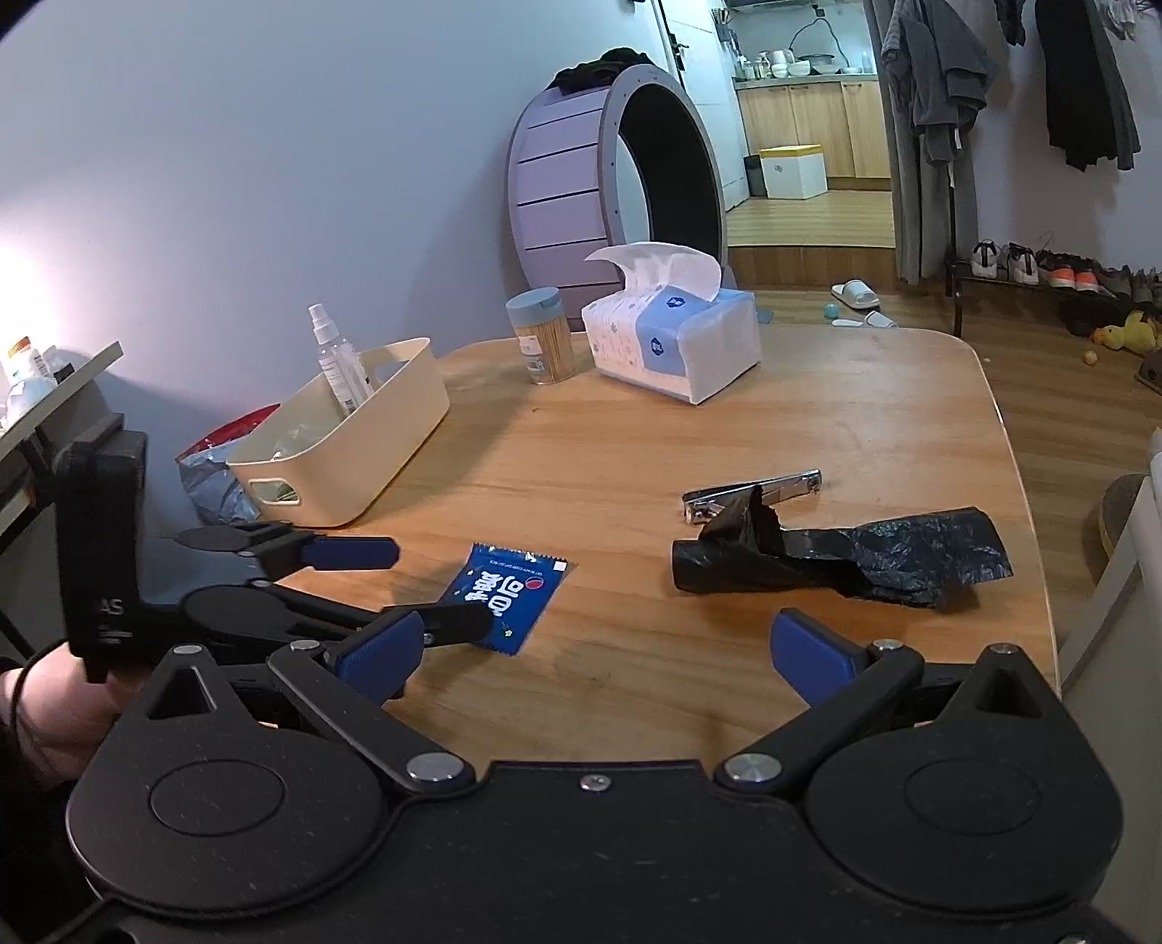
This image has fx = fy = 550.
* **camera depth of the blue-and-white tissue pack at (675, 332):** 33.9 cm
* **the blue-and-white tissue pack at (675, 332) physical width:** 13.3 cm
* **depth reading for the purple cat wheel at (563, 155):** 97.5 cm
